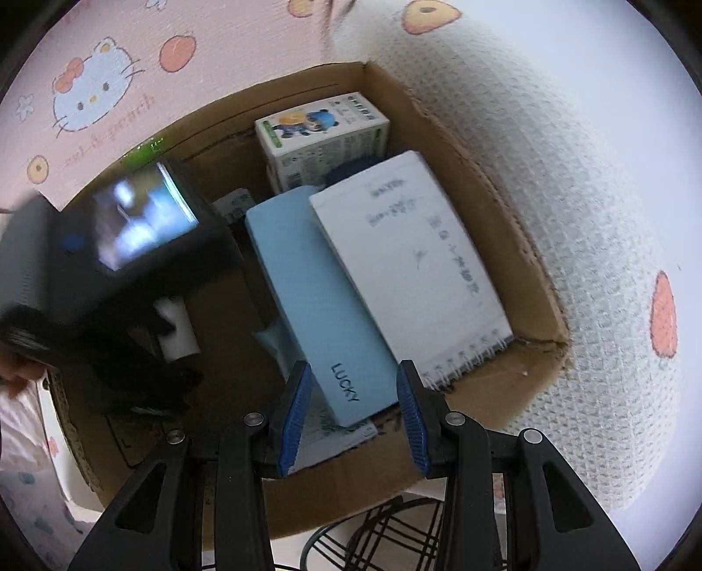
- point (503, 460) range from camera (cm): 7
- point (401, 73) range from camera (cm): 20
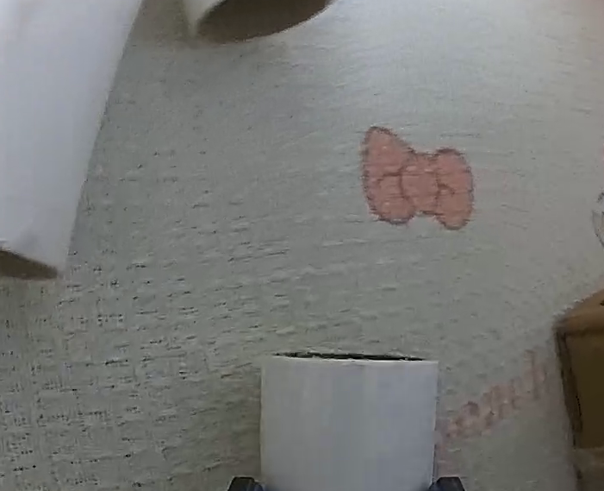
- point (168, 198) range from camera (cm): 16
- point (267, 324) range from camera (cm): 16
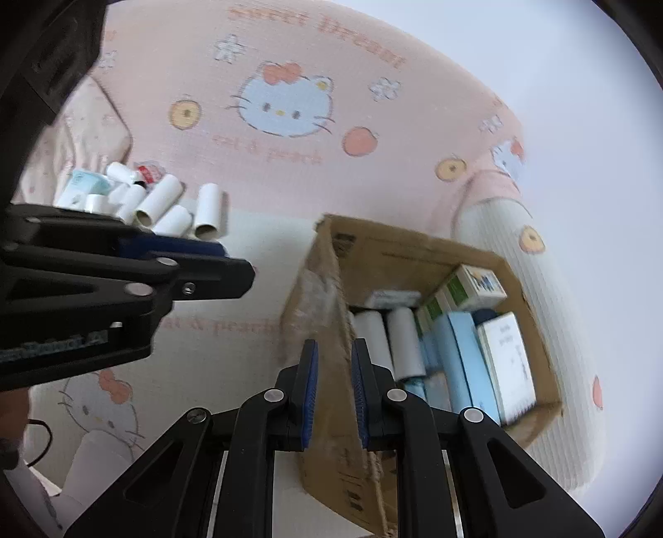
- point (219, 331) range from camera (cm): 29
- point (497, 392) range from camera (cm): 21
